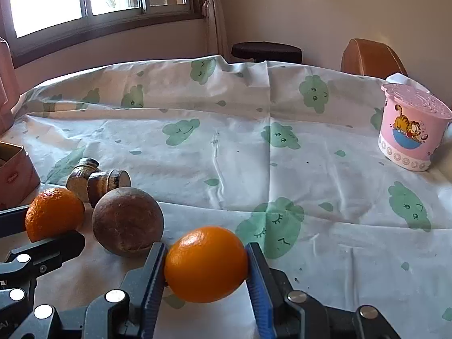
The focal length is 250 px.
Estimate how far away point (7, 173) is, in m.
0.199
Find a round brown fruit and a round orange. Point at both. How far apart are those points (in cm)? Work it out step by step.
Round brown fruit: at (128, 217), depth ≈ 14.5 cm
Round orange: at (206, 264), depth ≈ 9.7 cm
Difference across the image ≈ 4.9 cm
Depth difference = 14.5 − 9.7 = 4.8 cm
Distance = √(difference across the image² + depth difference²) = √(4.9² + 4.8²) = 6.9 cm
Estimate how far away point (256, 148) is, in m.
0.262
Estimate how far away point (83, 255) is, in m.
0.168
